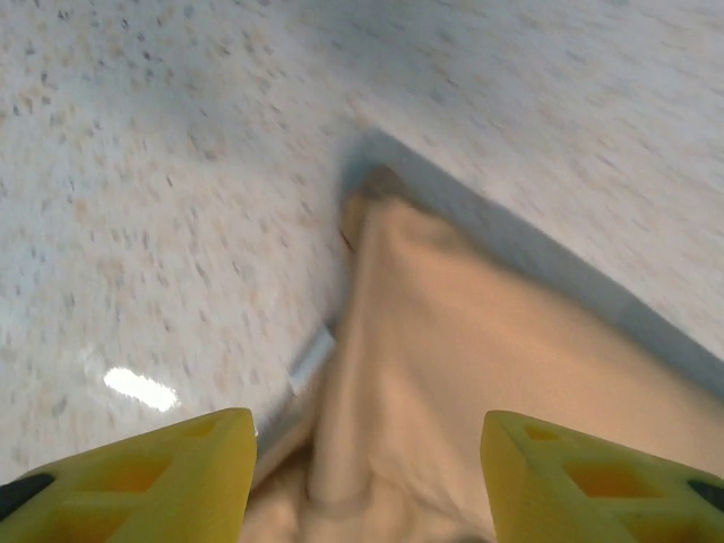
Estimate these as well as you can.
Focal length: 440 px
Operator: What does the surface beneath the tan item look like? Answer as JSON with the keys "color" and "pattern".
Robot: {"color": "off-white", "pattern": "speckled"}
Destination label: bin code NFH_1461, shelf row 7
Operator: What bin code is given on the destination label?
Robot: NFH_1461
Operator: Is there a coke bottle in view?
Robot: No
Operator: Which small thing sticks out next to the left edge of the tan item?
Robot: A pale, tag-like rectangle
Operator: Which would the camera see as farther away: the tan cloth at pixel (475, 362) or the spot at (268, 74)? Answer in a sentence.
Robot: Between the tan cloth at pixel (475, 362) and the spot at (268, 74), the object deeper in the scene is the tan cloth at pixel (475, 362).
